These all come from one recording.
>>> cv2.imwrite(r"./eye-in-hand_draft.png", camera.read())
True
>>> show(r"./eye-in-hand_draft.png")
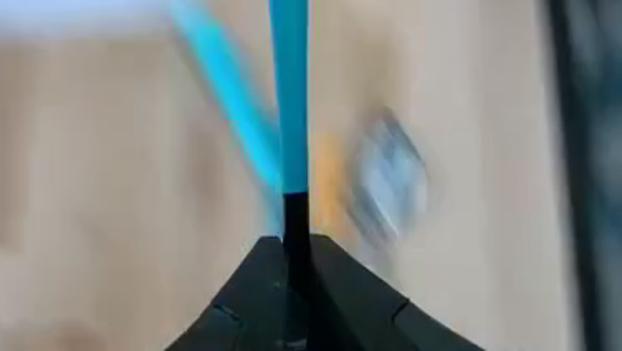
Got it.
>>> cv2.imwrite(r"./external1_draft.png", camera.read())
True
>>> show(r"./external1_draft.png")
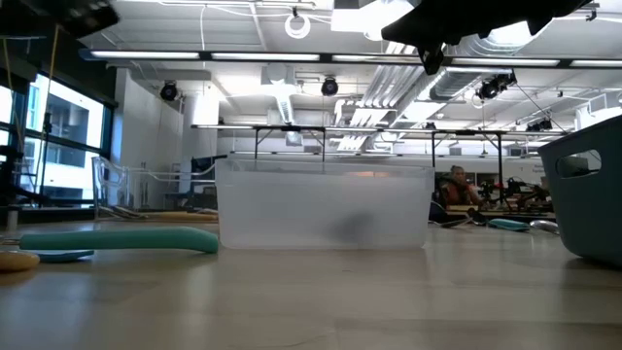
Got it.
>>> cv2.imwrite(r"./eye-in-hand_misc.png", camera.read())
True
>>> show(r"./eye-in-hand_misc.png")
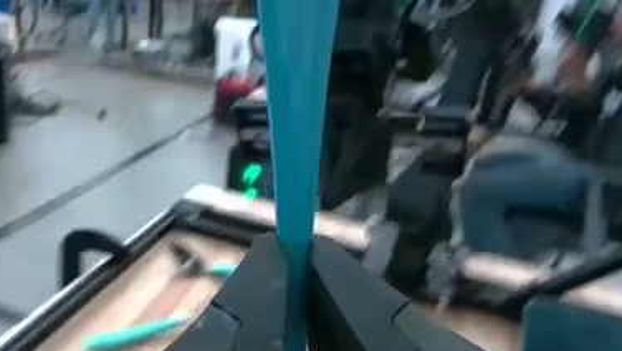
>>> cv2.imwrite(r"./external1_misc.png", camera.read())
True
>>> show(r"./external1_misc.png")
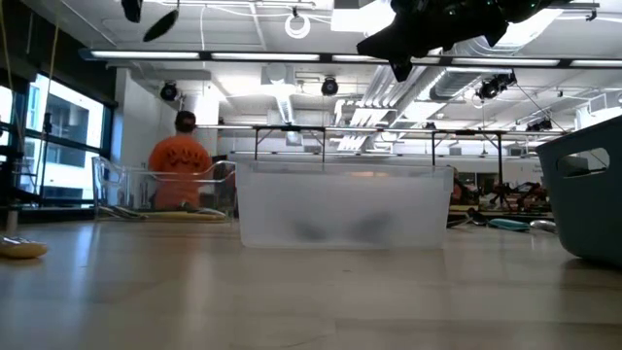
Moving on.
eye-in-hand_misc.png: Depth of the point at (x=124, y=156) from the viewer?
Roughly 133.1 inches.
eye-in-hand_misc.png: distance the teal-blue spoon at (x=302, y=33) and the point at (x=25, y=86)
About 192.2 inches, straight-line.
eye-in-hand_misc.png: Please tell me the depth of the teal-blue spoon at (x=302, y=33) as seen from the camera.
It's about 3.7 inches away.
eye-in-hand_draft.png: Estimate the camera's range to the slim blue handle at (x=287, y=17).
Roughly 3.6 inches.
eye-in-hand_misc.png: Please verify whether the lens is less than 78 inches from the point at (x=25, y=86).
No
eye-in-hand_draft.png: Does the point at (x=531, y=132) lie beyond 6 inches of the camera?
Yes
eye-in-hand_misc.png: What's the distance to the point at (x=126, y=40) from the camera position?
209.0 inches from the camera.
